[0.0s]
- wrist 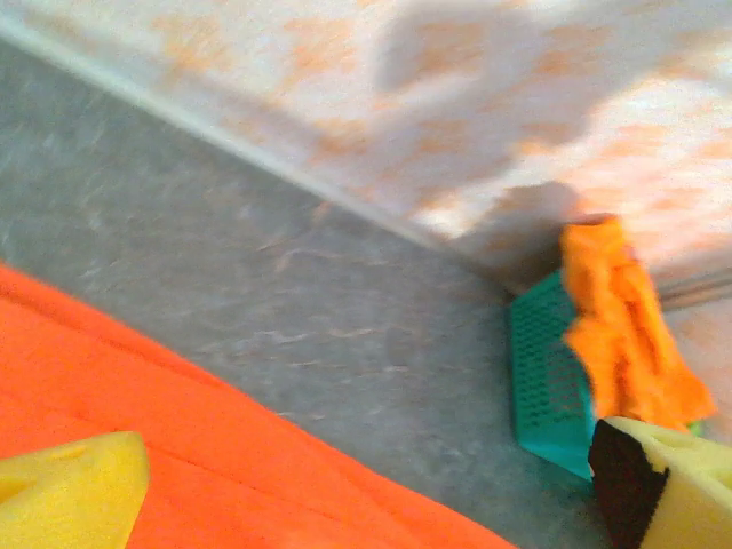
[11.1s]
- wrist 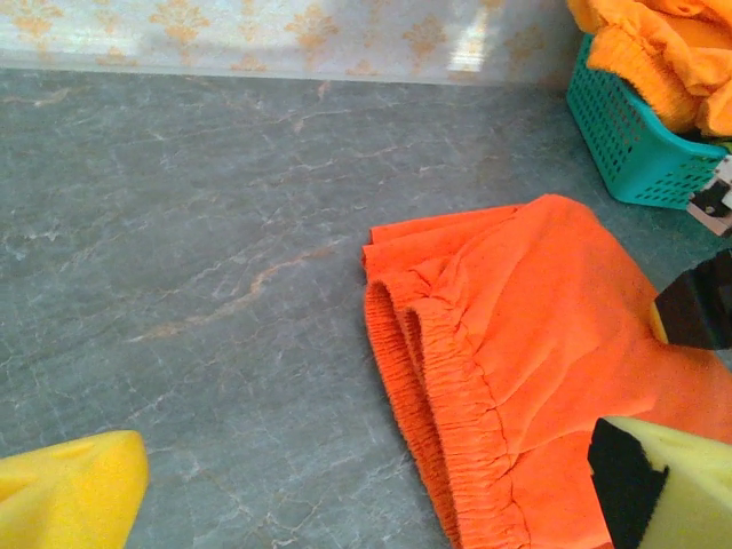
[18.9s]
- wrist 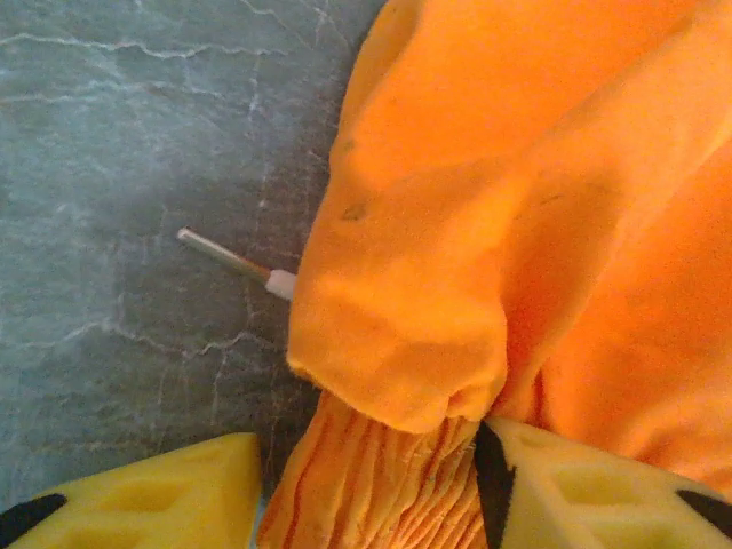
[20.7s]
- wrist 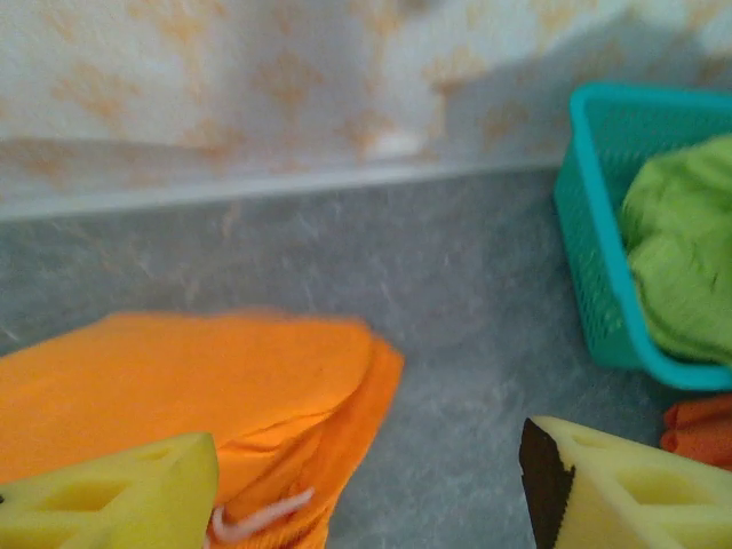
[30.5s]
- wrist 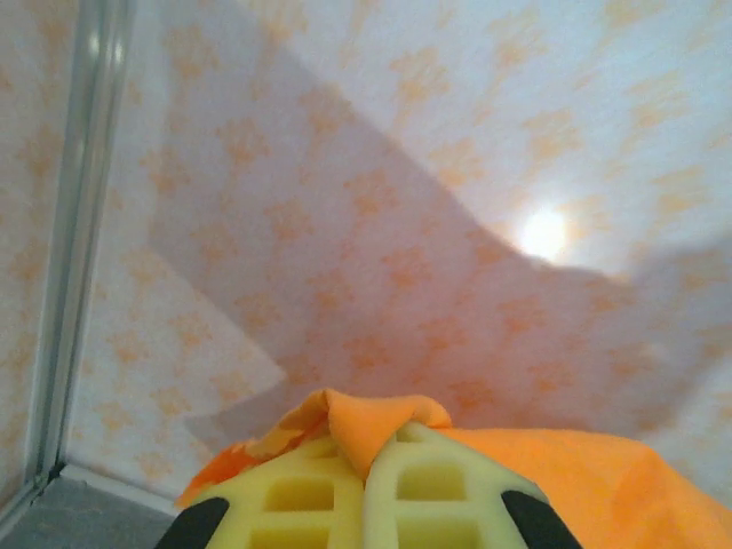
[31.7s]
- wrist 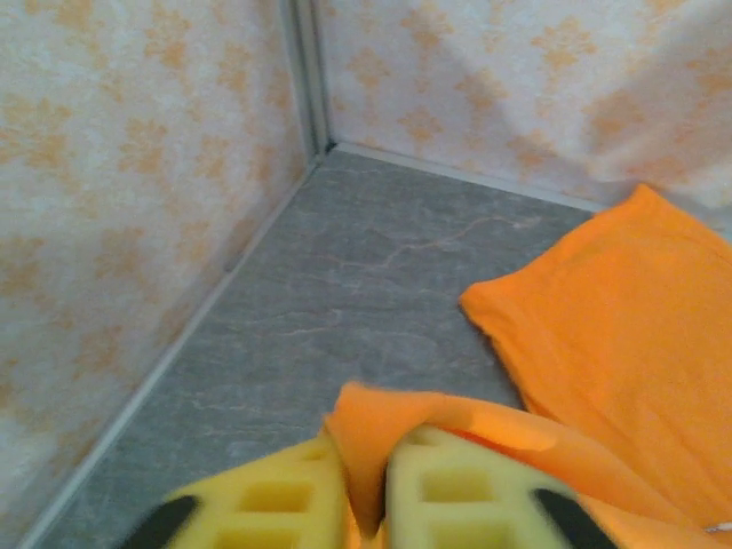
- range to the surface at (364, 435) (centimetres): 8
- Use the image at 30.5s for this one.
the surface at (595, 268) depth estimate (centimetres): 49
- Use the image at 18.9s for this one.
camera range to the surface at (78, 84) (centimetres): 8
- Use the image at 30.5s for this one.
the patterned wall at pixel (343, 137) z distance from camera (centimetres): 46
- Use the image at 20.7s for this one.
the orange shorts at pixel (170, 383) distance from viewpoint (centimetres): 32
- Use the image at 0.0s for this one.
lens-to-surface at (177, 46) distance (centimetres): 32
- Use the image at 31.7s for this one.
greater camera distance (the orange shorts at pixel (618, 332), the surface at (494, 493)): orange shorts at pixel (618, 332)
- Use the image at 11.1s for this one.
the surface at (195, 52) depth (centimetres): 51
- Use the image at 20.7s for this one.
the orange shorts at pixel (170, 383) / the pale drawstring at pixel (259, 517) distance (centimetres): 11
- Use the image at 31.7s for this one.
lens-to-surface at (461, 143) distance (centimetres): 58
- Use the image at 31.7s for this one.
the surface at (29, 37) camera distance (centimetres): 28
